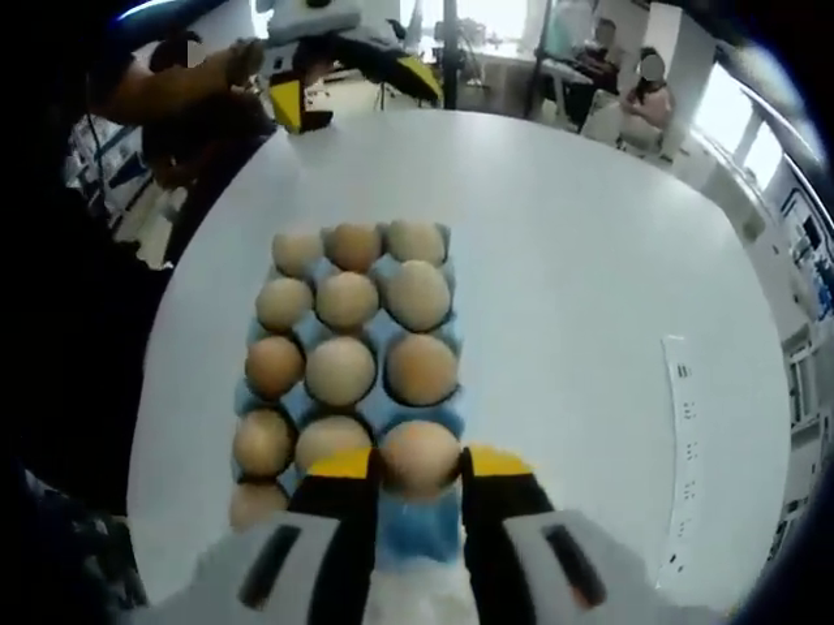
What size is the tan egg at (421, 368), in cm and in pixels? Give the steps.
Real size ≈ 4.3 cm
Edge pixels: (421, 335), (421, 405)
Size in pixels = 405 - 335 = 70 px
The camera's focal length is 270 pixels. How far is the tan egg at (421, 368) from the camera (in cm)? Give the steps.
Distance from the camera = focal length × real size / size in pixels = 270 × 4.3 / 70 = 16.6 cm
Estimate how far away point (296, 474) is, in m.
0.134
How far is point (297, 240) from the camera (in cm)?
20.1
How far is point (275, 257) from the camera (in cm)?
19.9
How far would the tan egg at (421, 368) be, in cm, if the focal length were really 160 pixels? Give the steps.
Distance from the camera = focal length × real size / size in pixels = 160 × 4.3 / 70 = 9.8 cm
